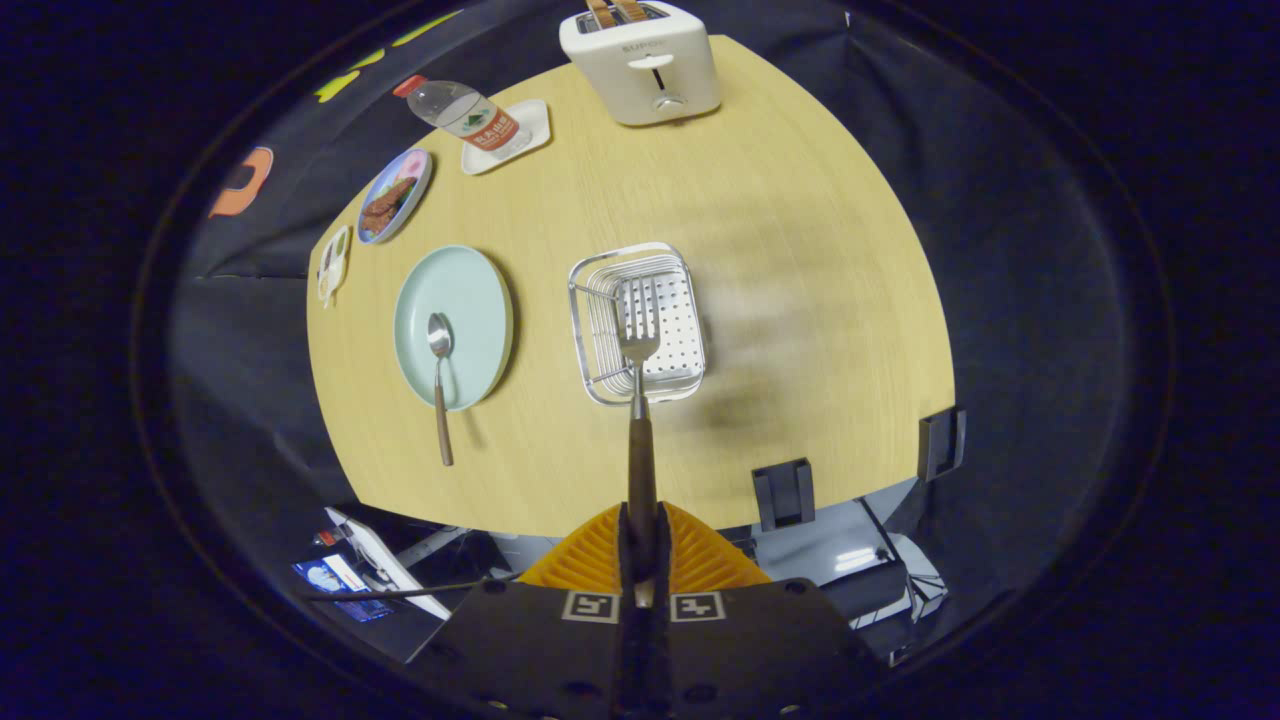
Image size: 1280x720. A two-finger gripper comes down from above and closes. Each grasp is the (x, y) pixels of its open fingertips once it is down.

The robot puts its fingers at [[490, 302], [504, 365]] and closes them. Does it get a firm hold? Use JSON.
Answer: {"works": false, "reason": "too_narrow"}

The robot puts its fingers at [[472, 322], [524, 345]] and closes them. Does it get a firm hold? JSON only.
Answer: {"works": true}

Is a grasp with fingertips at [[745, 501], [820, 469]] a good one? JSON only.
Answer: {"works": true}

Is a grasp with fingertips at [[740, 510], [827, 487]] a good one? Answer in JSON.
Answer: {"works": true}

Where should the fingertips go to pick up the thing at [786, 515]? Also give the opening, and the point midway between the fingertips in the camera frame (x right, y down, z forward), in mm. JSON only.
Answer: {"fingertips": [[745, 504], [822, 486]], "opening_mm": 77, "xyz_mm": [127, 140, 259]}

